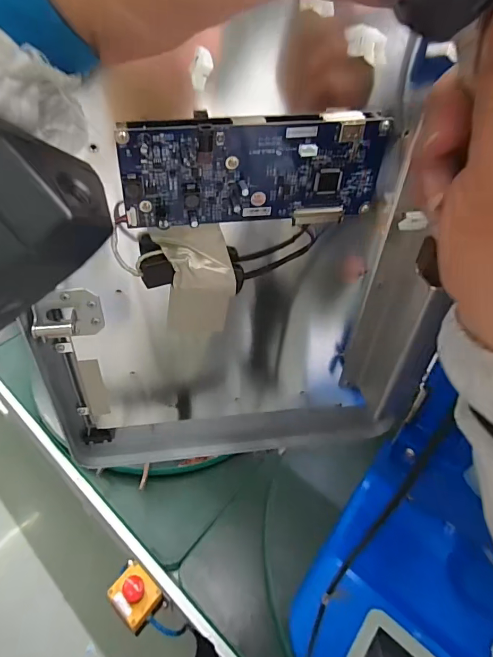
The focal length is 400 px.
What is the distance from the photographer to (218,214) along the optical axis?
0.270 meters

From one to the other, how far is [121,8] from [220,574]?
92.0 cm

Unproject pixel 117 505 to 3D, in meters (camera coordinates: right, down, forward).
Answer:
(-0.274, 0.360, 0.883)

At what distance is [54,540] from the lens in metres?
1.411

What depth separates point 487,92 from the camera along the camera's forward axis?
13.6 centimetres

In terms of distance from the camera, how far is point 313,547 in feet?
2.726

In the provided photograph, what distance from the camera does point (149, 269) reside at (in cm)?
27.9

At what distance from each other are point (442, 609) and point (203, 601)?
39.0 cm

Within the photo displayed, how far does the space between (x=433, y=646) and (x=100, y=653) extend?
94.1cm

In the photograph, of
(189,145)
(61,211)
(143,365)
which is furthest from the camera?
(143,365)

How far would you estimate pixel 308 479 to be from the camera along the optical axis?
902 mm

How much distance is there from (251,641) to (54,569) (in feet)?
3.003

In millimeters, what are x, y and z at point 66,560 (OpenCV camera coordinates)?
(-590, 734, 1380)

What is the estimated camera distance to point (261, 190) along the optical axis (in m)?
0.263

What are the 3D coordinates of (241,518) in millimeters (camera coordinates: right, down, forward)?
(-16, 375, 894)

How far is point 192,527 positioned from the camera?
887 millimetres

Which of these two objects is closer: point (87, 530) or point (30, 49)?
point (30, 49)

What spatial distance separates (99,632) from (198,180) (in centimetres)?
145.6

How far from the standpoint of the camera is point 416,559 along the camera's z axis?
728 millimetres

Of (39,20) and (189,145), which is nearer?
(39,20)

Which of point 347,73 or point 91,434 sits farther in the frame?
point 91,434

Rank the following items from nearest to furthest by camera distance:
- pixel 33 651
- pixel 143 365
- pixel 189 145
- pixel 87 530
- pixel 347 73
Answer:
pixel 189 145, pixel 347 73, pixel 143 365, pixel 33 651, pixel 87 530

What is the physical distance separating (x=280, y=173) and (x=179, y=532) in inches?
32.12
